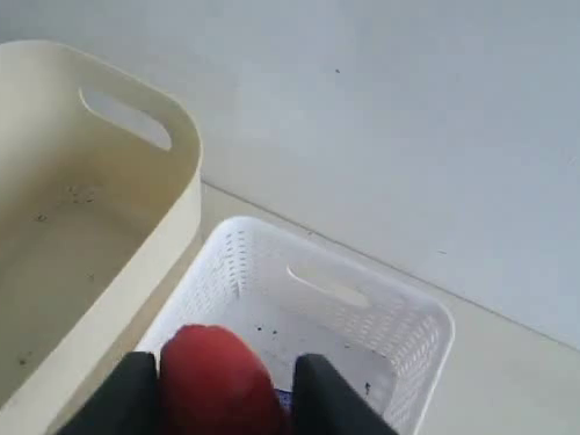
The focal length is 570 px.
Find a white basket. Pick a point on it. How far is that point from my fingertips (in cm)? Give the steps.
Where the fingertips would meet: pixel (228, 396), depth ≈ 12.0 cm
White basket: pixel (295, 298), depth ≈ 38.7 cm
Forward = object depth − fingertip depth = 38.7 − 12.0 = 26.7 cm
Right of the fingertips ≈ 4.9 cm
Down from the fingertips ≈ 0.9 cm
Distance = √(forward² + right² + down²) = √(26.7² + 4.9² + 0.9²) = 27.2 cm
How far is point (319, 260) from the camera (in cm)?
33.7
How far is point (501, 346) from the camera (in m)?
0.387
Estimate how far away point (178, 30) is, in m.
0.348
